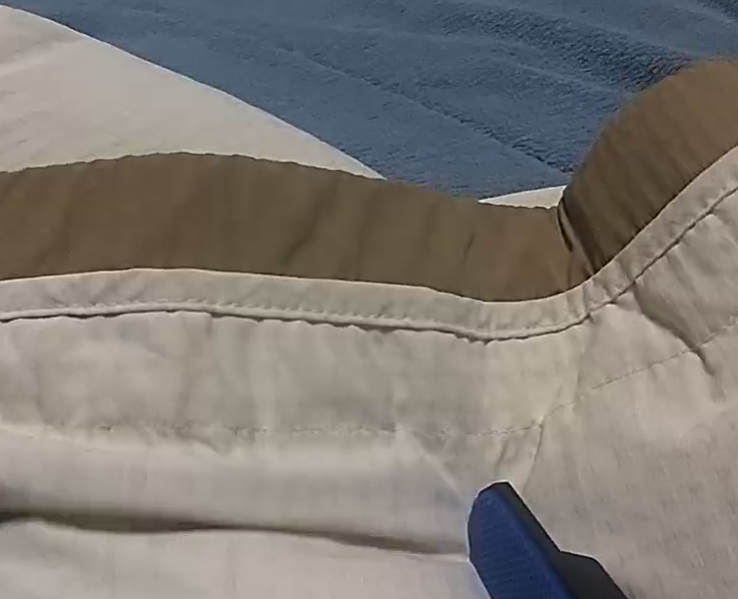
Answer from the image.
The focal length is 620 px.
Is the spot at pixel (174, 551) nearer to the camera than the spot at pixel (226, 11), or the other way round?

The spot at pixel (174, 551).

is the spot at pixel (563, 512) further away than 0.18 m from cam
(Y/N)

N.

what's the gap in depth from the spot at pixel (98, 386) to the spot at pixel (487, 336)

Roughly 0.021 m.

Can you tell how far the spot at pixel (349, 401) is from the camera?

Roughly 0.121 m.

What's the depth of the spot at pixel (532, 71) in this frame?

Roughly 0.241 m.

